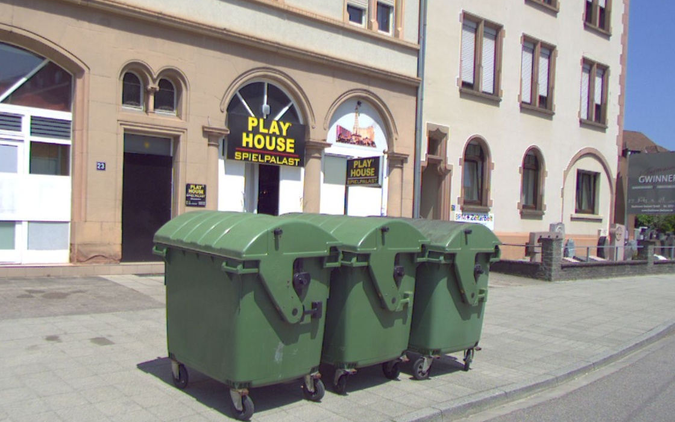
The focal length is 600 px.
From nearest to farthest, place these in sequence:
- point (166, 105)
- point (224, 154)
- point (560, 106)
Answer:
1. point (166, 105)
2. point (224, 154)
3. point (560, 106)

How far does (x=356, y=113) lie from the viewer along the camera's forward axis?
50.4 ft

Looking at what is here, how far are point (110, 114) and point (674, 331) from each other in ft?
33.1

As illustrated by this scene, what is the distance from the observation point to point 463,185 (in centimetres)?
1813

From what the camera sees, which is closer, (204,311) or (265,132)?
(204,311)

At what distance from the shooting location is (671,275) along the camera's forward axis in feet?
62.7

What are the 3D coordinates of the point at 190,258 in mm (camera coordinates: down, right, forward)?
(357, -1156, 4601)

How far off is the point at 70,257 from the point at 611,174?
20670mm

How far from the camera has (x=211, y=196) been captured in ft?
40.1

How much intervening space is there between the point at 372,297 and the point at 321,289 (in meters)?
0.54

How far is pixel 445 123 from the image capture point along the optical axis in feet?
57.4

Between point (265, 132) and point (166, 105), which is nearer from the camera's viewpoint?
point (166, 105)

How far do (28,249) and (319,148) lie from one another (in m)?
6.95

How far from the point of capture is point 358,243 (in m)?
4.81

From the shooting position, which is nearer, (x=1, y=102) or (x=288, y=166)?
(x=1, y=102)

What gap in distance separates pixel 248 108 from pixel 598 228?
52.9 feet

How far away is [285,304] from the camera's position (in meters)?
4.34

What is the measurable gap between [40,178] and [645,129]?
77435 mm

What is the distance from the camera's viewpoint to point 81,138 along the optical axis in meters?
10.4

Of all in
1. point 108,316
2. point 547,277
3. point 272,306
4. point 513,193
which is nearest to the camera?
point 272,306

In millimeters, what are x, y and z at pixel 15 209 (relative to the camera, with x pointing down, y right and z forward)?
(-42, -5623, 9837)

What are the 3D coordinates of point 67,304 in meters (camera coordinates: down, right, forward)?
(1.22, -3.66, 7.69)

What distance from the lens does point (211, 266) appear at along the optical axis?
4414 millimetres
